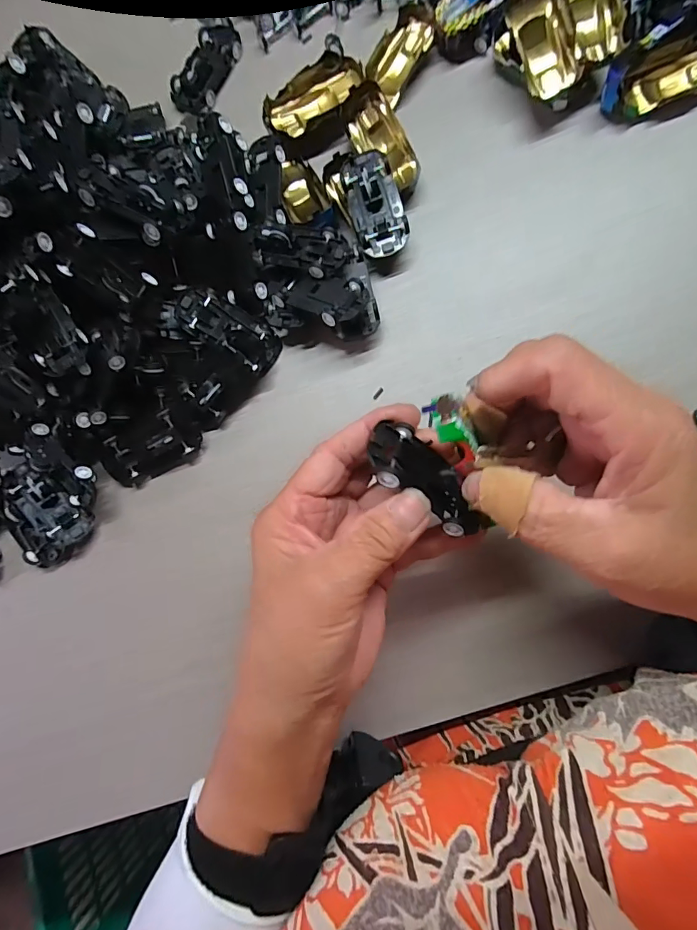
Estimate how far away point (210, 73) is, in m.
0.309
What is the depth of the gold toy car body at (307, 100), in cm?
29.8
